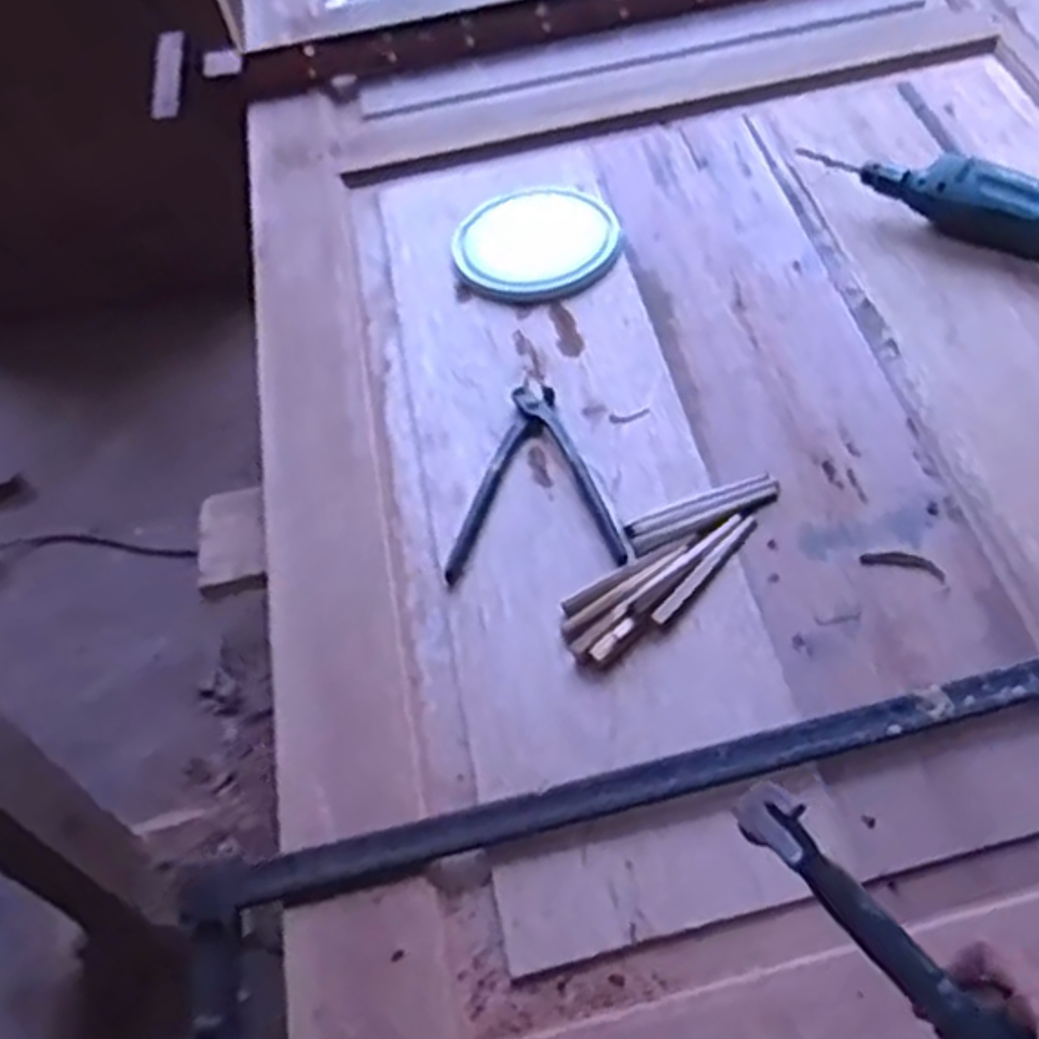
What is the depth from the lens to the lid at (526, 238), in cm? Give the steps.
Opposite edges: (450, 245), (622, 245)
Real span parallel to the image plane ≈ 17.9 cm
Apparent span = 622 - 450 = 172 px
Focal length ≈ 1100 px
Distance = focal length · real span / apparent span = 1100 · 17.9 / 172 = 114.5 cm
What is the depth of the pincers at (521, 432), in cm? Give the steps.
Opposite edges: (548, 385), (448, 586)
Real span parallel to the image plane ≈ 19.5 cm
Apparent span = √((548 - 448)² + (586 - 385)²) = 225 px
Distance = focal length · real span / apparent span = 1100 · 19.5 / 225 = 95.3 cm
